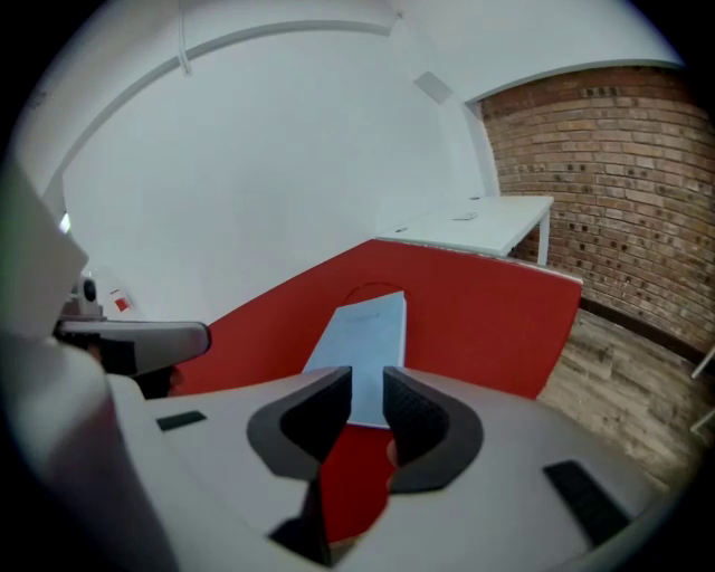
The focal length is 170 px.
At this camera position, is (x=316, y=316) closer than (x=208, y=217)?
Yes

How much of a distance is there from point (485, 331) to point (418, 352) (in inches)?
3.83

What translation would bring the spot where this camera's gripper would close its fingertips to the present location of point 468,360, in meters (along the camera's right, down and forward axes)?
(0.137, 0.040, 0.066)

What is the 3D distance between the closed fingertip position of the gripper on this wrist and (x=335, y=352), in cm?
15.2

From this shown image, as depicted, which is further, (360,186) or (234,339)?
(360,186)

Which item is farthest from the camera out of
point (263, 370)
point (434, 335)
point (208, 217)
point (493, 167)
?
point (493, 167)

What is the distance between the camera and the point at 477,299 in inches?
9.69

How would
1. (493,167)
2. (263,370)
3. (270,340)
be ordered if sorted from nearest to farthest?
(263,370) → (270,340) → (493,167)

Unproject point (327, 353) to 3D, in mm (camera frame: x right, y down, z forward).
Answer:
(-51, 111, 250)

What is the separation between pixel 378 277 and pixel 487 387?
1.133 feet

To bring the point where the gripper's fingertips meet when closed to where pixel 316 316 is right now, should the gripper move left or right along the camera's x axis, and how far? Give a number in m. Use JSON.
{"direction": "left", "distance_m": 0.097}

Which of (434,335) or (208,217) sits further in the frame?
(208,217)

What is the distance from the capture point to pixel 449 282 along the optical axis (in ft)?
1.040

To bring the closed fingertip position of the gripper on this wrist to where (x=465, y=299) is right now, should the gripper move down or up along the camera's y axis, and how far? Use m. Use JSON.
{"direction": "up", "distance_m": 0.024}

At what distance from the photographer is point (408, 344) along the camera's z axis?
23.0 cm

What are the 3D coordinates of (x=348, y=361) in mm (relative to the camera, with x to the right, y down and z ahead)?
(-18, 109, 220)

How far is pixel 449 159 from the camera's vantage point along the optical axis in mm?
921

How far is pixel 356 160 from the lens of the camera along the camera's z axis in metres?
0.720

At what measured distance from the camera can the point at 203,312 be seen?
0.618m

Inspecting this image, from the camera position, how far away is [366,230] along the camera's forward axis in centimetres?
83.8

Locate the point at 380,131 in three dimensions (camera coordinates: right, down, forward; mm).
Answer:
(104, -806, 716)

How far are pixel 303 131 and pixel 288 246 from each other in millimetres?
543

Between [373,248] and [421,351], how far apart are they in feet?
1.760

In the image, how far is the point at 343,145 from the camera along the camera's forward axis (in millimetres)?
677

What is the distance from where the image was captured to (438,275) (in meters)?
0.350

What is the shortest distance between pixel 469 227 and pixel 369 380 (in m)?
0.607

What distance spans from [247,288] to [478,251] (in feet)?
2.892
